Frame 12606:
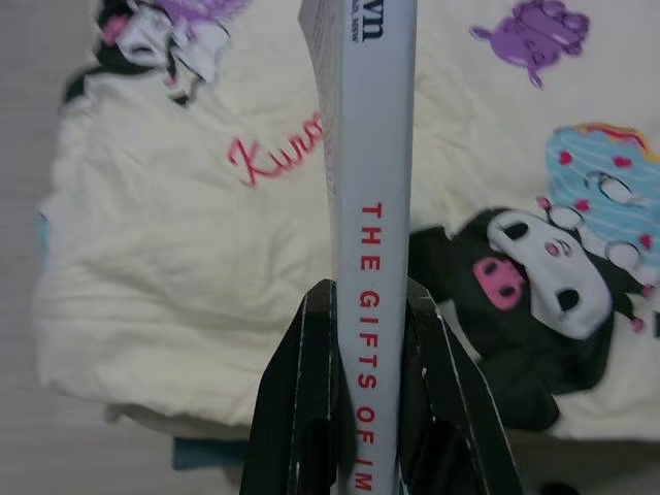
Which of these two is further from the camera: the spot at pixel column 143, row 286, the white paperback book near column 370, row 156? the spot at pixel column 143, row 286
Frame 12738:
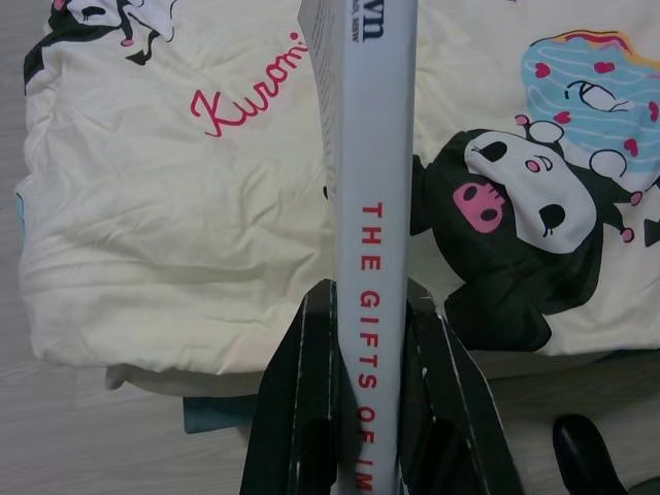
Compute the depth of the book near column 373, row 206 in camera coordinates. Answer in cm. 7.0 centimeters
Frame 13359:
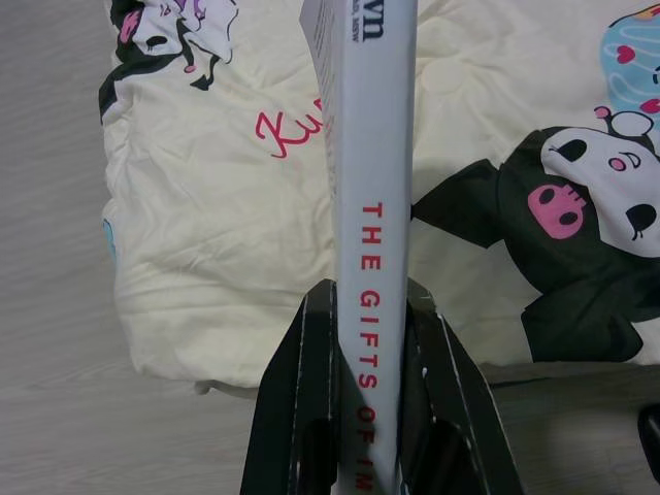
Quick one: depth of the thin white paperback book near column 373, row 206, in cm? 7.0 centimeters
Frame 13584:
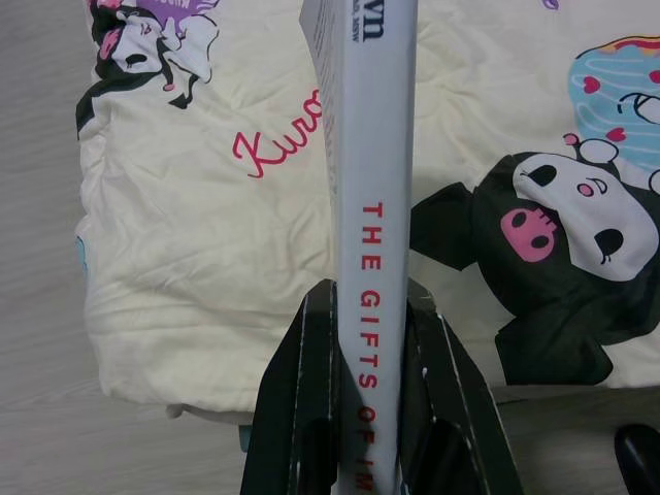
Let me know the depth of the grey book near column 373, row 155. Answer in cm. 7.0 centimeters
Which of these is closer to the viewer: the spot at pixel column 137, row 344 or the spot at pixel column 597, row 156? the spot at pixel column 597, row 156
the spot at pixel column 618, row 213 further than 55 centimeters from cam no
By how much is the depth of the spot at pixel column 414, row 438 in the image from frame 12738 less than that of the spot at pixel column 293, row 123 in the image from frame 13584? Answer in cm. 28.8 centimeters
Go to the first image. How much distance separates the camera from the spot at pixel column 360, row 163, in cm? 7.2 centimeters
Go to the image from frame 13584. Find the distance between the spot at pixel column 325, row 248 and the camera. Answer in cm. 31.3 centimeters
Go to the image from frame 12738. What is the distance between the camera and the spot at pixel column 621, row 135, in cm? 31.5 centimeters
